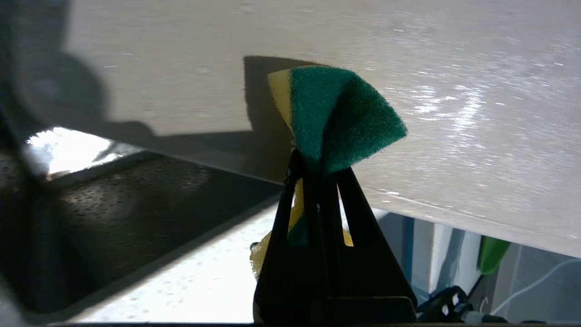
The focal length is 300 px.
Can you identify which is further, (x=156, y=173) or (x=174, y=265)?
(x=156, y=173)

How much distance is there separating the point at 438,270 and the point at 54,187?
621 millimetres

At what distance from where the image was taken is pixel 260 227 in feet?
0.78

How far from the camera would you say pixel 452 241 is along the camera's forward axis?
0.59 meters

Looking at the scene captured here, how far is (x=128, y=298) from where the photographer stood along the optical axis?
0.18 meters

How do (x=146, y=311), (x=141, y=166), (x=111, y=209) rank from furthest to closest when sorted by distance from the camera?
(x=141, y=166) → (x=111, y=209) → (x=146, y=311)

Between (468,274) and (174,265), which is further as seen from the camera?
(468,274)

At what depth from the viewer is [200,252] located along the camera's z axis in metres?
0.20

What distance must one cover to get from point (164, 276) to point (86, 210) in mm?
140

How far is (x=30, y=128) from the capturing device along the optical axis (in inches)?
11.74

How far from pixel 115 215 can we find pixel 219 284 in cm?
12.6

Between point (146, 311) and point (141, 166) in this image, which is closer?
point (146, 311)

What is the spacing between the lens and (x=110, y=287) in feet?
0.59

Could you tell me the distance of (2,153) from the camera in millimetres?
274

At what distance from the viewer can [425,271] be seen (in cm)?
55.7

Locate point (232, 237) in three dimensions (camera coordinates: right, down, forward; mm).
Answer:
(-44, 52, 222)

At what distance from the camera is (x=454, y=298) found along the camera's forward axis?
0.58 m

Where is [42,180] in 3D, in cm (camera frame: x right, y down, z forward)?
(-25.5, 1.3, 29.9)

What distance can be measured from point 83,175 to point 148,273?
0.668 ft

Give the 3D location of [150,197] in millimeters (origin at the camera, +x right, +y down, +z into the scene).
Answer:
(-142, 30, 297)

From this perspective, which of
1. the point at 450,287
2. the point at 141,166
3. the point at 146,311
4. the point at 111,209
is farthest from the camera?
the point at 450,287

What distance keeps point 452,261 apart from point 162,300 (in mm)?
597
